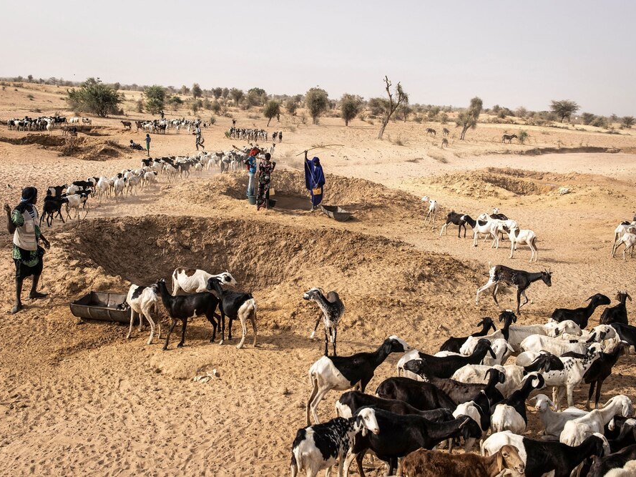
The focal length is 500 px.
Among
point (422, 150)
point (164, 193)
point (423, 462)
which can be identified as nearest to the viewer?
point (423, 462)

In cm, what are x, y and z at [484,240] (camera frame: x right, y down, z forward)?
(567, 7, 1703)

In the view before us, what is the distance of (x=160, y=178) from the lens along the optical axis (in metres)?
23.4

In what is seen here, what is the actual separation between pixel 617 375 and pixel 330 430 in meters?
6.18

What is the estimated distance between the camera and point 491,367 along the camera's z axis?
6.99 meters

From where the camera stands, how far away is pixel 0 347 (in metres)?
8.56

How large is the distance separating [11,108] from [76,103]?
18.0 feet

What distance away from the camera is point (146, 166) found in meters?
21.8

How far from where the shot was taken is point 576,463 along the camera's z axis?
540 centimetres

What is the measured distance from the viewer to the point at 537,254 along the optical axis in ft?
51.2

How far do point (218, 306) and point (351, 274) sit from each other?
3.84 metres

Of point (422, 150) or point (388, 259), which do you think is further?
point (422, 150)

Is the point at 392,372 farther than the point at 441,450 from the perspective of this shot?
Yes

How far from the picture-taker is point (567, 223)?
19.5 metres

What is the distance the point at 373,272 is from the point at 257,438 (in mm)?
6586

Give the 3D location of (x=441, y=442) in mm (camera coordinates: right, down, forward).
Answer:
(1518, 2503, 6131)

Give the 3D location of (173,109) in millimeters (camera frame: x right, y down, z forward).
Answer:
(-16344, -14640, 55824)

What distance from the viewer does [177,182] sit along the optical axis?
69.4ft

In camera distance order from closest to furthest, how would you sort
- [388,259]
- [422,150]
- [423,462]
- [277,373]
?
[423,462] < [277,373] < [388,259] < [422,150]

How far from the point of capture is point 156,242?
546 inches

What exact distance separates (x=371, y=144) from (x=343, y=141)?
2.38m

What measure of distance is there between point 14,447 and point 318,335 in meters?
5.22

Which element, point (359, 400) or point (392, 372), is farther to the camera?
point (392, 372)
